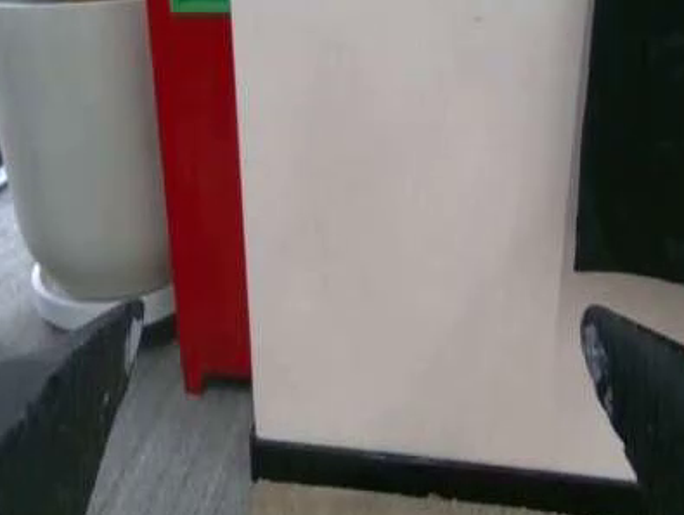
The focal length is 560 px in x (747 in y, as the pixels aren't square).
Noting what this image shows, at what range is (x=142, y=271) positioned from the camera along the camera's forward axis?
3.313 feet

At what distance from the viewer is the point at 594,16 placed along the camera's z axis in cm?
58.5

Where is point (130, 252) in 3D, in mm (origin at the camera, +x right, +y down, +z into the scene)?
(-376, -6, 982)

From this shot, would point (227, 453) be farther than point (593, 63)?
Yes

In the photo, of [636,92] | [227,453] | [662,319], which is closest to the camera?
[636,92]

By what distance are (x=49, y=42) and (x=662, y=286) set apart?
87.9 cm

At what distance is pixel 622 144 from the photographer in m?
0.593

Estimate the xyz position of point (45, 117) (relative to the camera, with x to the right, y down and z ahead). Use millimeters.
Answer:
(-471, -167, 880)

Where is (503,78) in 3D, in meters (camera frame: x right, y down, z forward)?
(0.173, -0.143, 0.630)

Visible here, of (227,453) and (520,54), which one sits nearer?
(520,54)

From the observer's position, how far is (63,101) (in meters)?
0.871

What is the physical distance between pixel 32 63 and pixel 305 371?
55.4 centimetres

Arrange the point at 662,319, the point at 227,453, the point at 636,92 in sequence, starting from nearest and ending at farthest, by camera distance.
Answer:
the point at 636,92
the point at 662,319
the point at 227,453

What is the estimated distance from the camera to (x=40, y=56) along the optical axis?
852mm

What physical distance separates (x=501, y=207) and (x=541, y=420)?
233mm

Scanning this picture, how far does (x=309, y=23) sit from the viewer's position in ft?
2.088

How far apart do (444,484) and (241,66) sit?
50.2 centimetres

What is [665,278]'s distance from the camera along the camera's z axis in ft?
1.985

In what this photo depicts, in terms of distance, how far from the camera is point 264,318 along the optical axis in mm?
755

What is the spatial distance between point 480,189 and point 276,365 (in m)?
0.323

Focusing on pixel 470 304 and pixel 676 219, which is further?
pixel 470 304

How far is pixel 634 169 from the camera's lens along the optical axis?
23.36 inches

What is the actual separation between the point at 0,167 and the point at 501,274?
1.736 meters
